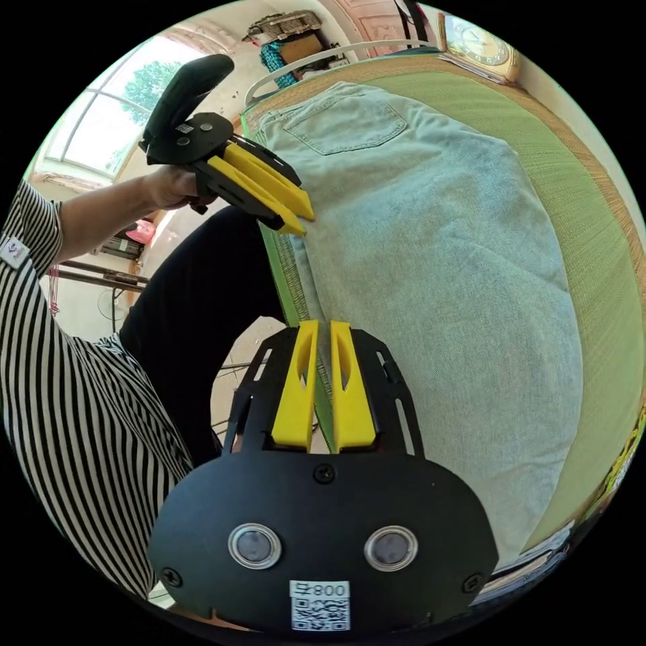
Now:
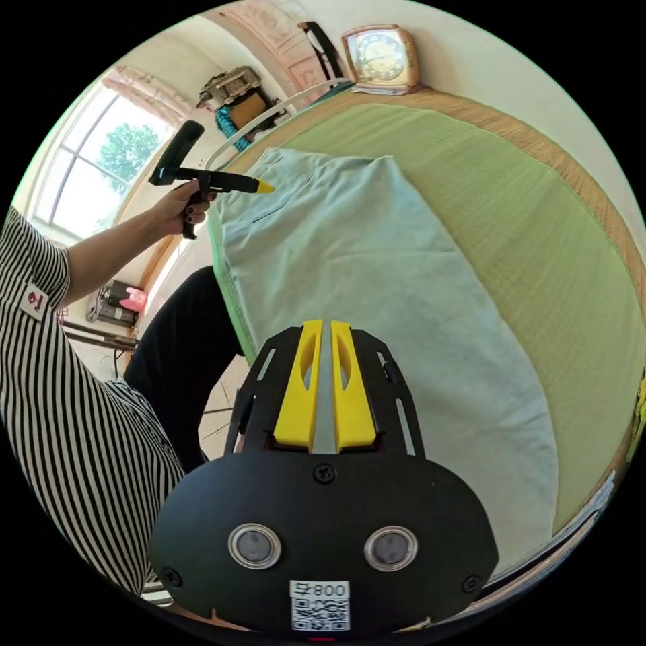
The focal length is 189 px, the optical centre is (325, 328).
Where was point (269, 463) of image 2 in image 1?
on the gripper
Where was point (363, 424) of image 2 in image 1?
on the gripper
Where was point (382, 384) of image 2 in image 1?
on the gripper
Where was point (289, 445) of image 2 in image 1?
on the gripper
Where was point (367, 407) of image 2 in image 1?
on the gripper
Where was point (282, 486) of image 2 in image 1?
on the gripper
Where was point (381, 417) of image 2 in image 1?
on the gripper
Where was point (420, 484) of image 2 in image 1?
on the gripper
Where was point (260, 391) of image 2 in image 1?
on the gripper
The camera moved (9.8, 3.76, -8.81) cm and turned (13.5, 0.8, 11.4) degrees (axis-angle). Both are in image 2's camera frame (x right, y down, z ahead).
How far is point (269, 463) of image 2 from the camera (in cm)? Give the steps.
Same point in image 1: it moves with the camera, so can't triangulate
Depth by eye ≈ 4.5 cm
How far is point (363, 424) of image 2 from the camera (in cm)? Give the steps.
Same point in image 1: it moves with the camera, so can't triangulate
Depth by eye ≈ 6.4 cm
